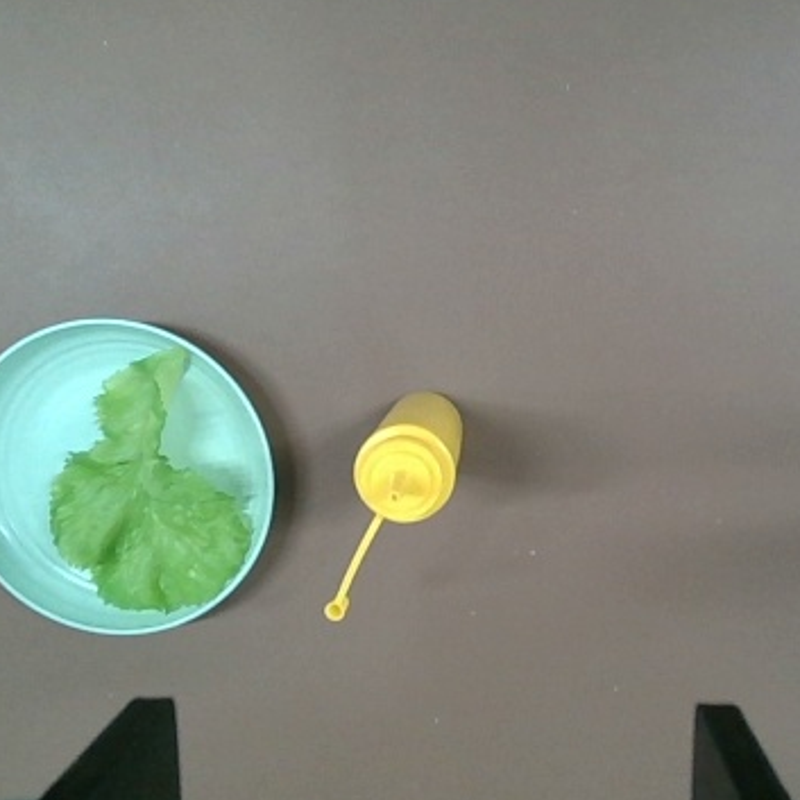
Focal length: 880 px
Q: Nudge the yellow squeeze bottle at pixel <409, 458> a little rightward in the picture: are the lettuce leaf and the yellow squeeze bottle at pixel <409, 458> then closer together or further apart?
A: further apart
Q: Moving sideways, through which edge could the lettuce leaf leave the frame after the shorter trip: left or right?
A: left
